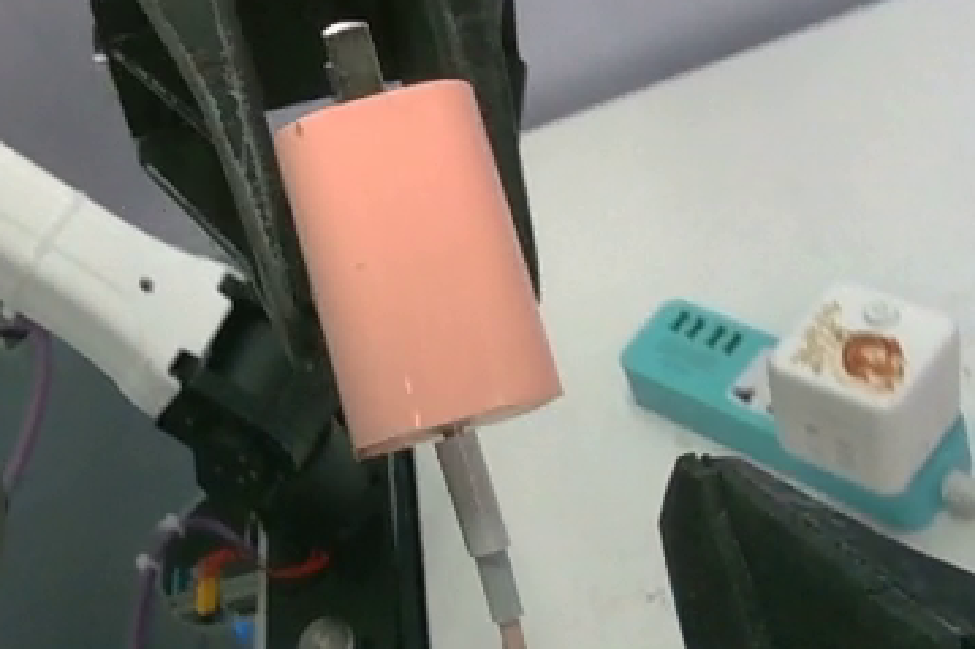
If the wrist rolled 180 degrees so the camera is upside down, would the teal power strip show up to the right or left of the white adapter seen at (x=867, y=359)?
right
If some code reports x(the teal power strip) < x(the white adapter) for this photo, which way across the image, left or right, does its x-axis run?
right
